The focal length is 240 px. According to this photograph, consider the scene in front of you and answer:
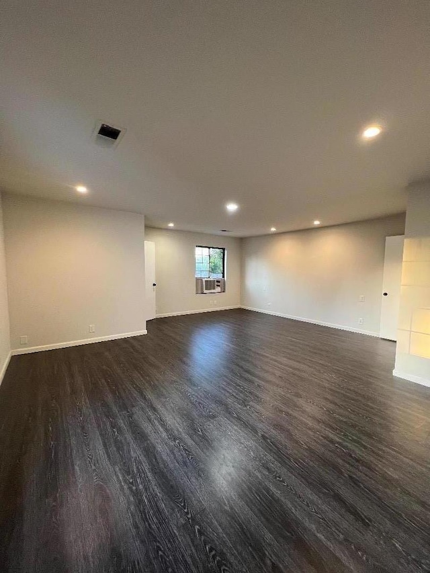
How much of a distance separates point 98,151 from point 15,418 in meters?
2.62

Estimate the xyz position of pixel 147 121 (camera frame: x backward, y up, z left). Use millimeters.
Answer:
(-1736, 1207, 495)

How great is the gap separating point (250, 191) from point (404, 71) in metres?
2.10

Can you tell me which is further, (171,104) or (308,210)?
(308,210)

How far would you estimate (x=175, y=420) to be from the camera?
87.4 inches

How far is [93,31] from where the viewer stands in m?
1.07

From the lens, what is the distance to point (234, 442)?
1.93m

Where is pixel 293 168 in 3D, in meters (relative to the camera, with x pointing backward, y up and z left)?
(-2.50, 1.24, -0.83)

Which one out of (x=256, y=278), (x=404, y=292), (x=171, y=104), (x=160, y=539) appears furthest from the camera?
(x=256, y=278)

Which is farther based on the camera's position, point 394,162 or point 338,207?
point 338,207

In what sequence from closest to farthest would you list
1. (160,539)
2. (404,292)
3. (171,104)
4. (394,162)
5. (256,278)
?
1. (160,539)
2. (171,104)
3. (394,162)
4. (404,292)
5. (256,278)

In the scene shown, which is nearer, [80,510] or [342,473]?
[80,510]

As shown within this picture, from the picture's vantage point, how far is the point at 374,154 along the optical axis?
2182 millimetres

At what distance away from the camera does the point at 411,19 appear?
3.26ft

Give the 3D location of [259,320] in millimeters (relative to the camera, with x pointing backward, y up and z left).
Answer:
(-6609, -938, -1248)

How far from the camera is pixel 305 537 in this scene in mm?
1250

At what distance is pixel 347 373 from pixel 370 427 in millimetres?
1235

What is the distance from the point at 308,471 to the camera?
1.67m

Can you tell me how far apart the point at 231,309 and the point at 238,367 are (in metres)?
4.81

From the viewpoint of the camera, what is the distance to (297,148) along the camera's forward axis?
207 cm

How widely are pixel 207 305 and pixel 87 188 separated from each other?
5.14 m

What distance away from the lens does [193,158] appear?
2303 mm

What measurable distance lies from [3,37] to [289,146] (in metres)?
1.88
